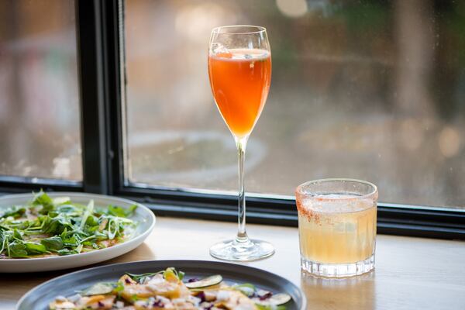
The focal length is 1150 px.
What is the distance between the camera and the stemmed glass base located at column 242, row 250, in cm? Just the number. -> 118.4
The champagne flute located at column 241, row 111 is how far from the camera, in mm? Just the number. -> 1147
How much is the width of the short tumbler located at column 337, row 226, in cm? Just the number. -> 7.3
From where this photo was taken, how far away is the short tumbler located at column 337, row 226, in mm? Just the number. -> 1084
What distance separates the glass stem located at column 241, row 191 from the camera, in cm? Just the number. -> 117.5
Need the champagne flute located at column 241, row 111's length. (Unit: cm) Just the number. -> 23.3
